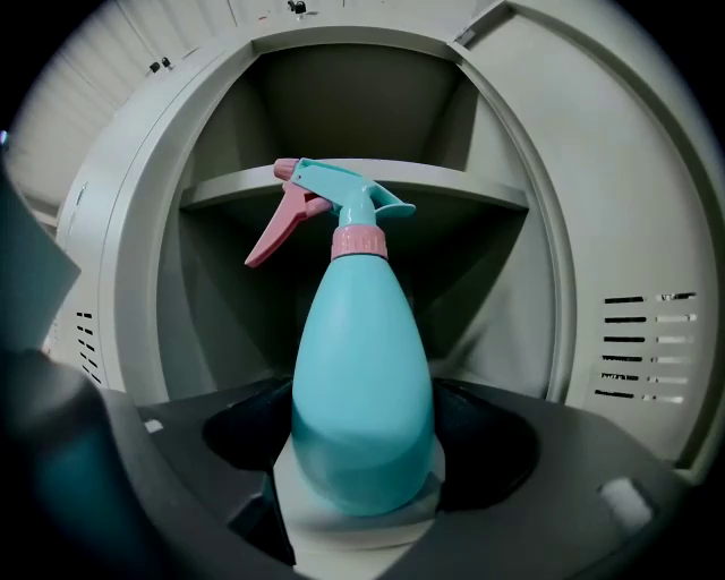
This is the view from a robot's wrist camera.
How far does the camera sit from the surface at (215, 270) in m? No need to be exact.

0.14 meters, roughly.

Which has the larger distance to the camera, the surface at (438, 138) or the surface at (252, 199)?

The farther one is the surface at (438, 138).

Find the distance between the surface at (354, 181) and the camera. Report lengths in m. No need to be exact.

Depth: 0.09 meters.

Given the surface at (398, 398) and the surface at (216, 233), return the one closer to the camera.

The surface at (398, 398) is closest.

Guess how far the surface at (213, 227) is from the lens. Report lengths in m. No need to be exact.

The surface at (213, 227) sits about 0.13 meters away.

